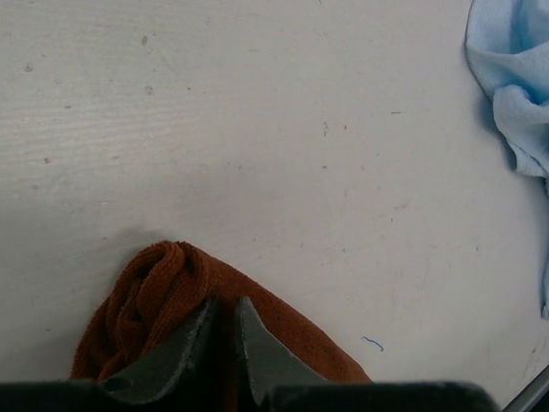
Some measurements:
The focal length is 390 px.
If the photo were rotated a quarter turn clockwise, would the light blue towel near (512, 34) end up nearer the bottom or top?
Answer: bottom
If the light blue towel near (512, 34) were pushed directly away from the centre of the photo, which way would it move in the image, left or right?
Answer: right
